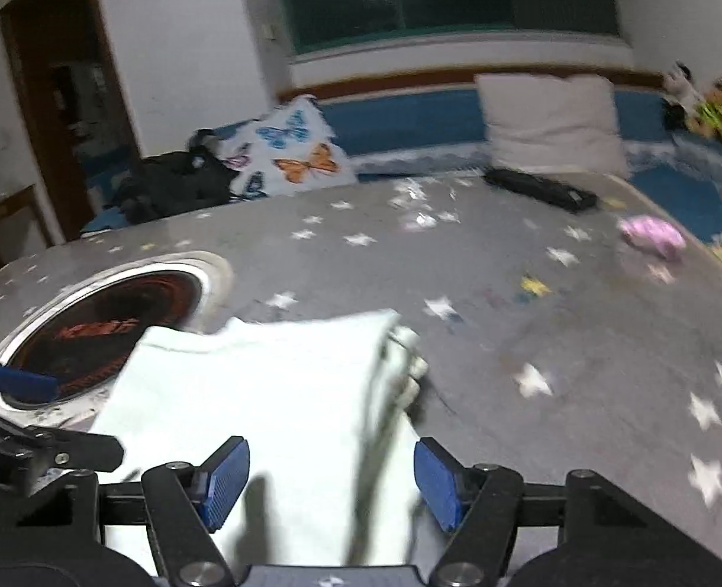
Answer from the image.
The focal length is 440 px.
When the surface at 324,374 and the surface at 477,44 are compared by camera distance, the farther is the surface at 477,44.
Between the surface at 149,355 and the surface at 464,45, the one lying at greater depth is the surface at 464,45.
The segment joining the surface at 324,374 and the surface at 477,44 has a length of 2.64m.
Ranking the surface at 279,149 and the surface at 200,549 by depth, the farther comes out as the surface at 279,149.
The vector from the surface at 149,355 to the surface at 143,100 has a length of 2.36m.
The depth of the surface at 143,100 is 2.05m.
